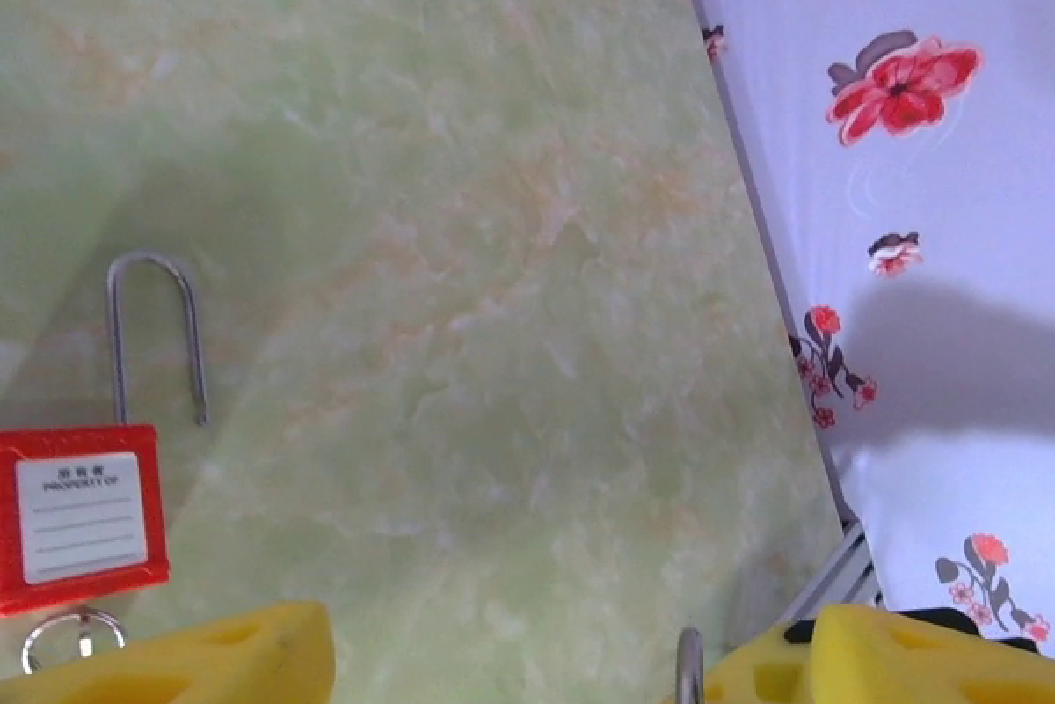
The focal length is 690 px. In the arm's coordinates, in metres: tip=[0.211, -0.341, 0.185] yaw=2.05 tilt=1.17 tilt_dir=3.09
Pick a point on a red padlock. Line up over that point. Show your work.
Red padlock: at (80, 488)
Where the gripper would land: (125, 626)
Offset right in the image ≈ -0.026 m
Offset up in the image ≈ 0.032 m
Image right, in the arm's axes = (cos(yaw), sin(yaw)) = (cos(2.05), sin(2.05)) = (-0.461, 0.887)
Image up, in the arm's axes = (-sin(yaw), cos(yaw)) = (-0.887, -0.461)
Move = offset right × image right + offset up × image up = -0.026 × (-0.461, 0.887) + 0.032 × (-0.887, -0.461) = (-0.016, -0.038) m
New position = tip + move = (0.211, -0.341) + (-0.016, -0.038) = (0.195, -0.379) m
Distance to move = √((-0.016)² + (-0.038)²) = 0.041 m
Already lined up (within 0.02 m)? 0.041 ≥ 0.02, so no
